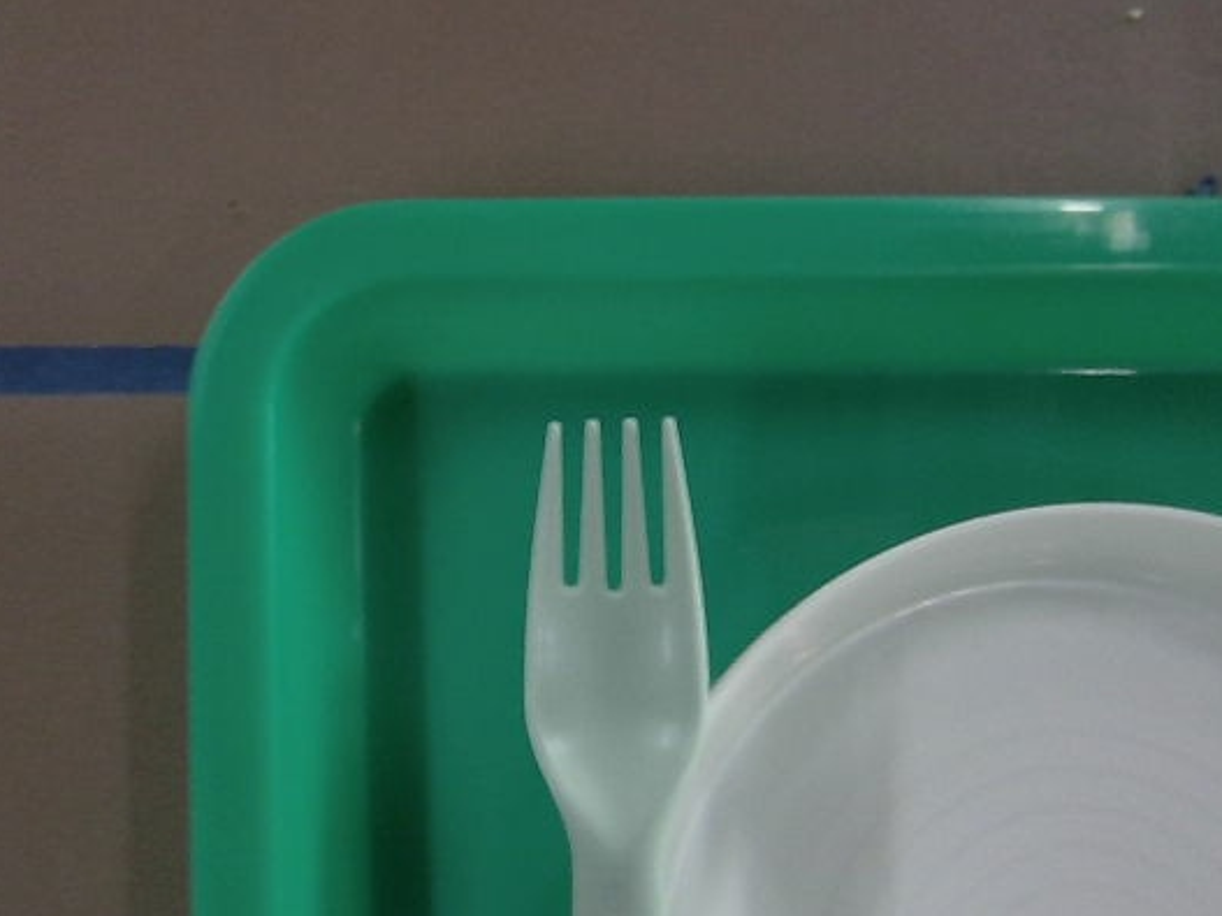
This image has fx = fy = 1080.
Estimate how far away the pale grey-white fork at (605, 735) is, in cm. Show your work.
Real size ≈ 2.5 cm
Endpoints: (529, 735), (699, 735)
Size in the image = 699 - 529 = 170 px
Distance from the camera = focal length · real size / size in the image = 1080 · 2.5 / 170 = 15.9 cm
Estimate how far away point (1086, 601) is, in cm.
20.2
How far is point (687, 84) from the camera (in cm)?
22.3
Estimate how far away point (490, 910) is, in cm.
20.1
